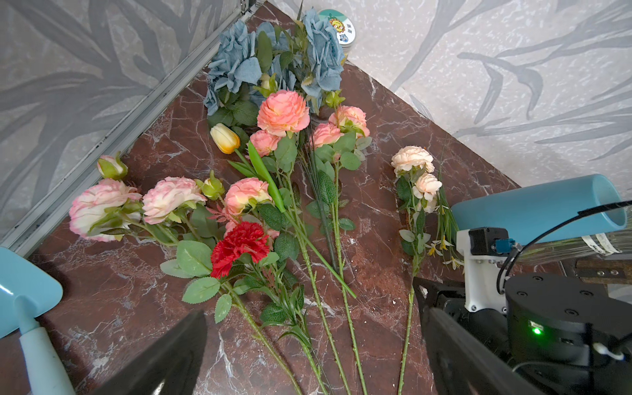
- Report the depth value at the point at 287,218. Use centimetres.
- 35 cm
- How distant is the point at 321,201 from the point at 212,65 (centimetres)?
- 25 cm
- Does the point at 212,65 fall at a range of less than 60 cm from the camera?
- yes
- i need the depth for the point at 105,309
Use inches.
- 11 in
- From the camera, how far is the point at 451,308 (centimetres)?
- 26 cm
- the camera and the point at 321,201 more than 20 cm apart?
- yes
